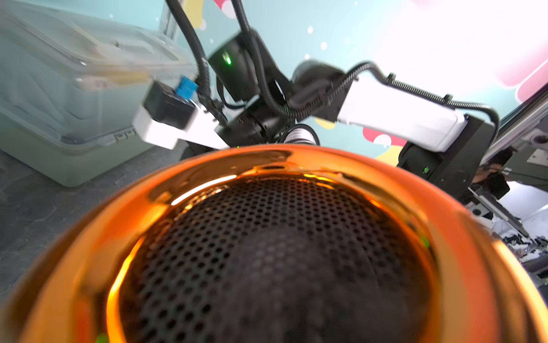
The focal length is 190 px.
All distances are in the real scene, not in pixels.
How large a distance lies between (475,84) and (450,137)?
423 mm

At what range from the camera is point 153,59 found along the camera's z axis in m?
0.43

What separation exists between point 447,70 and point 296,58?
0.42m

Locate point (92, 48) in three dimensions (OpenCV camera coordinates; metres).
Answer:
(-0.311, -0.185, 0.322)

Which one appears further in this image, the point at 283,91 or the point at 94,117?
the point at 94,117

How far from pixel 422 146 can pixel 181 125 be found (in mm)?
339

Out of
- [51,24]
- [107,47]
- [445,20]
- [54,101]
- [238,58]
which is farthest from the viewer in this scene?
[445,20]

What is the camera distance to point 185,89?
6.23 inches

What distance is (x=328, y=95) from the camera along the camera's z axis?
23.5cm

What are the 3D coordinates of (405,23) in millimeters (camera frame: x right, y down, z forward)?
(338, -352, 503)

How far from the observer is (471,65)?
0.52 metres

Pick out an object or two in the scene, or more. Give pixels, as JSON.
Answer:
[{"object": "dryer", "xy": [281, 252]}]

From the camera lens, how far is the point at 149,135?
150mm

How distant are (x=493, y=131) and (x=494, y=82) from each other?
0.42m

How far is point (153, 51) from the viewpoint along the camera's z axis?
1.505ft

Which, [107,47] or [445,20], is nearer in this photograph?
[107,47]

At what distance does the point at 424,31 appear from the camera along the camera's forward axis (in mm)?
503

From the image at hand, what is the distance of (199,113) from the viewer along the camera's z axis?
0.17 meters
